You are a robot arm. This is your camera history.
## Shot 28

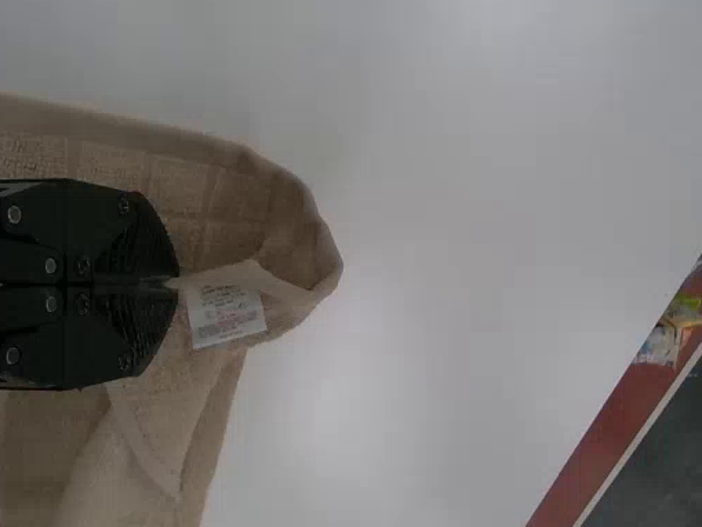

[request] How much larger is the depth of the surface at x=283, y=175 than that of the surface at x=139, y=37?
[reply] Approximately 5.4 centimeters.
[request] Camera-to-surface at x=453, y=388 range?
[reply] The depth is 42.9 centimeters.
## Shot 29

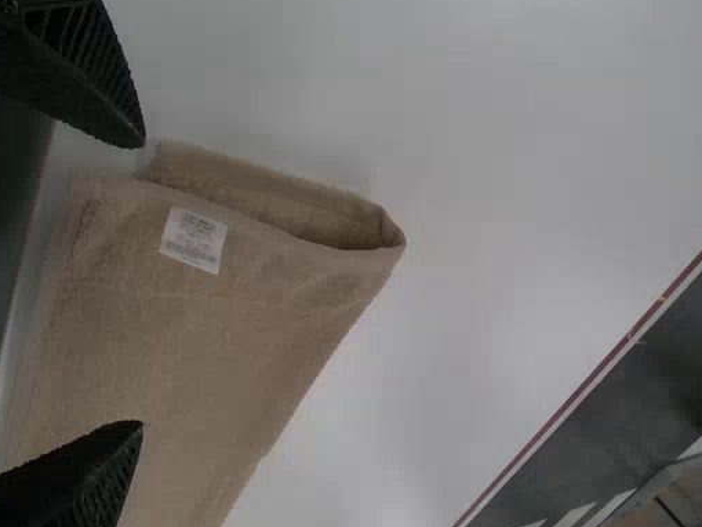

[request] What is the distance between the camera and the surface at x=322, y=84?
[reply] Its depth is about 25.7 centimeters.
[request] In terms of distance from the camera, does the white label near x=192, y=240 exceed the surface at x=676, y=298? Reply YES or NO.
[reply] NO
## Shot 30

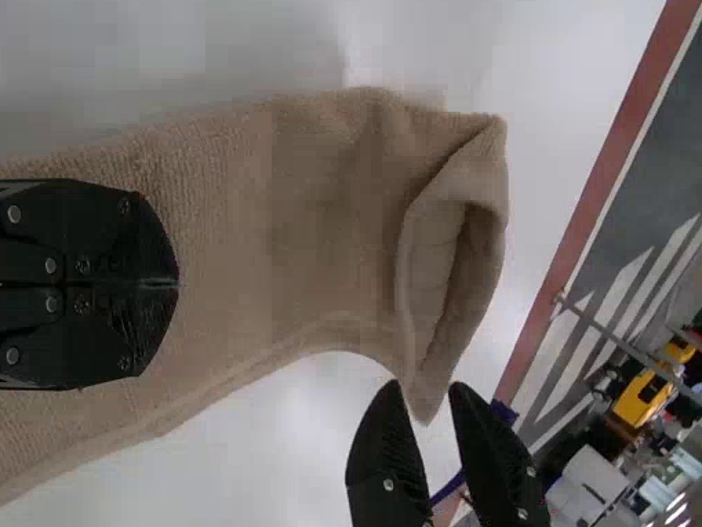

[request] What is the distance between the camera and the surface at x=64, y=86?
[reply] Approximately 18.4 centimeters.
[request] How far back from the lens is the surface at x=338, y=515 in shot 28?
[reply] I'd estimate 44.3 centimeters.
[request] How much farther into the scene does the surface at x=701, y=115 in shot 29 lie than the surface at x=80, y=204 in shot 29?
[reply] The surface at x=701, y=115 in shot 29 is farther by 17.5 centimeters.
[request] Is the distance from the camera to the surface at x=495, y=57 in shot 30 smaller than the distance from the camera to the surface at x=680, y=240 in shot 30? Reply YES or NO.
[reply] YES
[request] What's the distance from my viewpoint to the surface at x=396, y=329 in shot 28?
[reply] Approximately 36.6 centimeters.
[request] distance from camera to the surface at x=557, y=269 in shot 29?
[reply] I'd estimate 45.4 centimeters.
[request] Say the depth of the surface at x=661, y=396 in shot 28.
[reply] Close to 276.8 centimeters.
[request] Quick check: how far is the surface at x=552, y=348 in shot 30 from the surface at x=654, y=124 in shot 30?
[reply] The distance is about 203.1 centimeters.
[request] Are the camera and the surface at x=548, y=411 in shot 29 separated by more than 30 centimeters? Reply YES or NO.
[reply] YES
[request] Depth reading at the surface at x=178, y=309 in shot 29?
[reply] Its depth is about 28.3 centimeters.
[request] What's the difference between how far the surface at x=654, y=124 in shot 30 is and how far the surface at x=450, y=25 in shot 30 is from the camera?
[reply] 267.1 centimeters.
